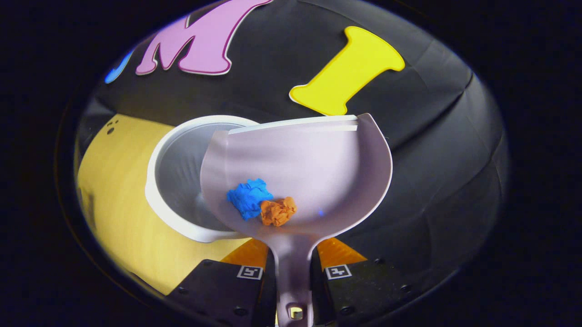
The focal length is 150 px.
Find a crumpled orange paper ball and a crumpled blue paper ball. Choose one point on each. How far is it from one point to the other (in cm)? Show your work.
Crumpled orange paper ball: at (277, 211), depth ≈ 14.2 cm
Crumpled blue paper ball: at (248, 197), depth ≈ 15.6 cm
Difference in the image plane ≈ 3.7 cm
Depth difference = 15.6 - 14.2 = 1.4 cm
Distance = sqrt(difference in the image plane^2 + depth difference^2) = sqrt(3.7^2 + 1.4^2) = 4.0 cm
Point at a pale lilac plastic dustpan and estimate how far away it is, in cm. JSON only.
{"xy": [299, 168], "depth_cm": 17.1}
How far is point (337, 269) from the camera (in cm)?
6.3
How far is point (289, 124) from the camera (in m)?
0.18
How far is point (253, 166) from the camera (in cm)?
17.9
